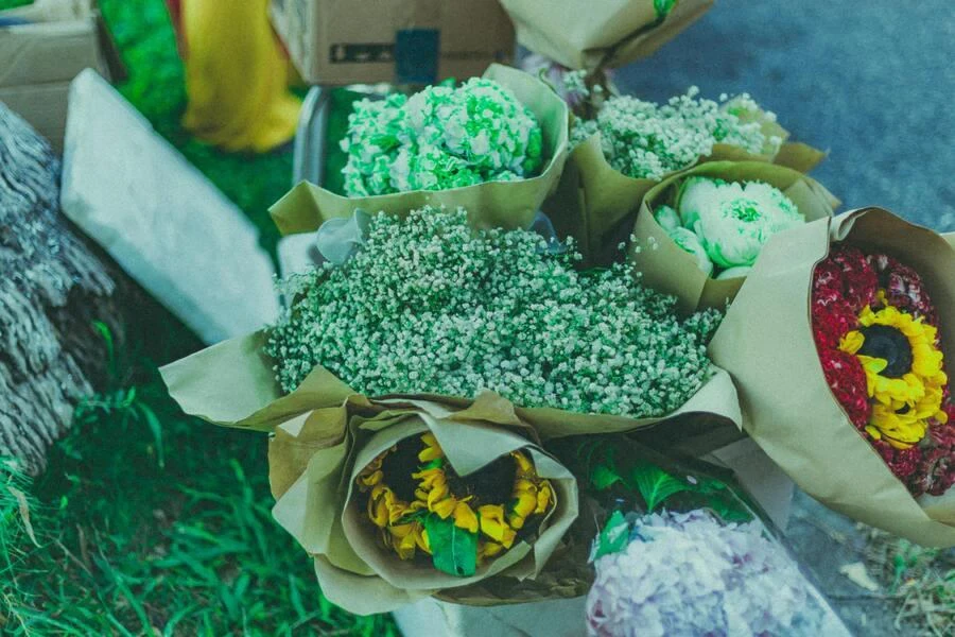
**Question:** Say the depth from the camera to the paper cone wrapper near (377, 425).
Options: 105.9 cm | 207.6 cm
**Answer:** 105.9 cm

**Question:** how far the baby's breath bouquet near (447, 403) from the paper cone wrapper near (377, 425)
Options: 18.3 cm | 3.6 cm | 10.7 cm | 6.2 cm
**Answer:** 6.2 cm

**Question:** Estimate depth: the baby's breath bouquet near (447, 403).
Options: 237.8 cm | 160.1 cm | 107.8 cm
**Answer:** 107.8 cm

